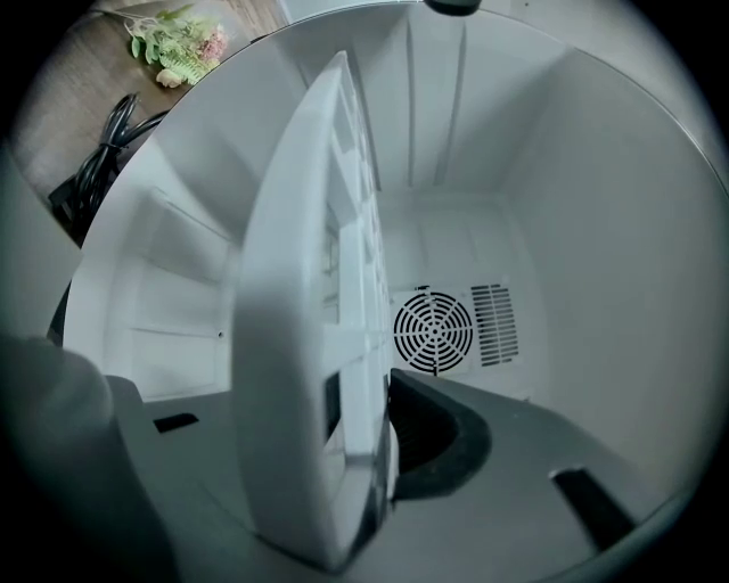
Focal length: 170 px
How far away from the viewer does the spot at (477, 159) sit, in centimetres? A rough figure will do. About 14 cm.
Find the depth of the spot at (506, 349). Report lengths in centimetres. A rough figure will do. About 15 cm.
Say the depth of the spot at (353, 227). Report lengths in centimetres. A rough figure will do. About 6 cm.
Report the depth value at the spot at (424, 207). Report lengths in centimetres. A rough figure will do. About 20 cm.
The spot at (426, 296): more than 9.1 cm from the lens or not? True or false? True.
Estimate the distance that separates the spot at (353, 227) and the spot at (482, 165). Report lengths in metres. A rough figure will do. About 0.19 m.
